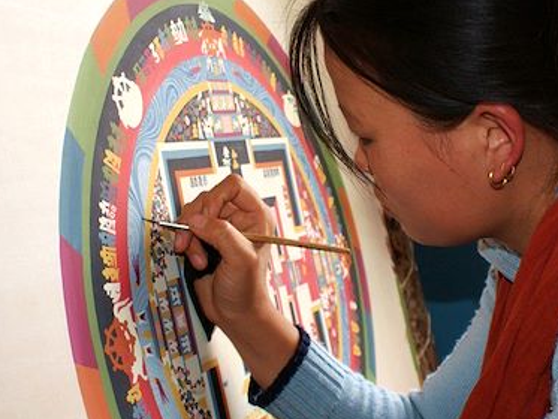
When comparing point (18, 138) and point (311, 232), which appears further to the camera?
point (311, 232)

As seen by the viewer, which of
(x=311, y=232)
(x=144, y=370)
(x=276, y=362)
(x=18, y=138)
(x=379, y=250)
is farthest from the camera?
(x=379, y=250)

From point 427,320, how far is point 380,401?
40cm

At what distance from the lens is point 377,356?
125 centimetres

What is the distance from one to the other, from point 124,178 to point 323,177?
45 cm

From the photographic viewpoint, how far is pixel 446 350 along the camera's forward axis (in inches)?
74.8

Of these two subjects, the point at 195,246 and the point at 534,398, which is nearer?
the point at 534,398

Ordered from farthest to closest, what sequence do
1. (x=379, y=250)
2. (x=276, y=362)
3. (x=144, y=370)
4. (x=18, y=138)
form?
(x=379, y=250)
(x=276, y=362)
(x=144, y=370)
(x=18, y=138)

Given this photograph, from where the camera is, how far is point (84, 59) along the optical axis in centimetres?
74

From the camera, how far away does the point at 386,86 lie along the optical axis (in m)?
0.79

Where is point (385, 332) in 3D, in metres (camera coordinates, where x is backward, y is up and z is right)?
(-1.29, -0.19, 0.16)

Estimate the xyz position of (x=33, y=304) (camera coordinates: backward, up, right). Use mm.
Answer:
(-650, -71, -182)

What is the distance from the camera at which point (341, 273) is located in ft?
3.93

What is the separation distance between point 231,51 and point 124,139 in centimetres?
26

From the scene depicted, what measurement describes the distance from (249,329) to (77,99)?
32 cm

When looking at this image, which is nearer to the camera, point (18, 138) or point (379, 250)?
point (18, 138)

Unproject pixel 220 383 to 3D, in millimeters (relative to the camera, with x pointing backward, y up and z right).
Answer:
(-900, -183, -61)

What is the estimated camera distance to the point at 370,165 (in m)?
0.85

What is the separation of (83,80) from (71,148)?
0.07 metres

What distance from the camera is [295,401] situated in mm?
949

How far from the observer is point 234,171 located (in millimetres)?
978

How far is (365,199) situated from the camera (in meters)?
1.30

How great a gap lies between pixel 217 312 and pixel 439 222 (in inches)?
9.6
